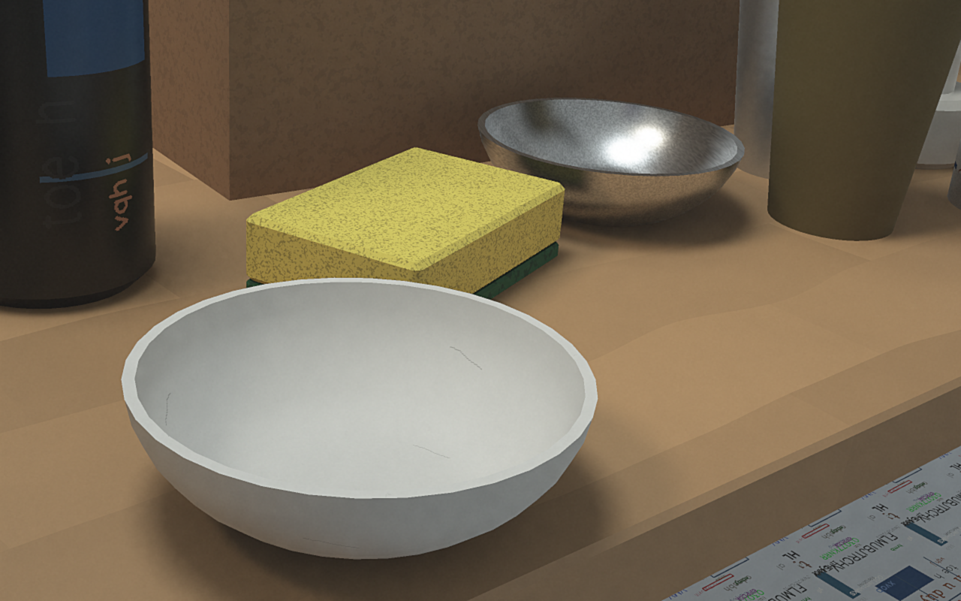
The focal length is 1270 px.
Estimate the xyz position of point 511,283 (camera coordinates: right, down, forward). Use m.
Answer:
(0.011, -0.006, 0.451)

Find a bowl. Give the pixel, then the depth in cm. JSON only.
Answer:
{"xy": [614, 149], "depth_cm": 57.3}

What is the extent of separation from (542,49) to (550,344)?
10.88 inches

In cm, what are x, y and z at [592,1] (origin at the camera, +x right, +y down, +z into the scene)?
(5.2, -13.9, 58.8)

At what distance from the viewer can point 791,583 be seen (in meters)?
1.887

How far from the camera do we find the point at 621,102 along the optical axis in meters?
0.575

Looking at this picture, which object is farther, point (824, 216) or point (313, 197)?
point (824, 216)

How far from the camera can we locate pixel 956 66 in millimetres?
627

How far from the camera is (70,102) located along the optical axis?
1.242 feet

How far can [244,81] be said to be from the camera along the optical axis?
19.54 inches

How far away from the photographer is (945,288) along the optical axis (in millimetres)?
484

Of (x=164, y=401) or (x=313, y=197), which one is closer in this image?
(x=164, y=401)

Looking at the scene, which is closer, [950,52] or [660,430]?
[660,430]

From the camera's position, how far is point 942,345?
43.5 centimetres

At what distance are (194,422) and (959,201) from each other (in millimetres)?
392

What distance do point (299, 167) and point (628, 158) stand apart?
0.488 ft

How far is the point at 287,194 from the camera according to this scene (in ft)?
1.718

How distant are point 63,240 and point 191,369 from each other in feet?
0.299
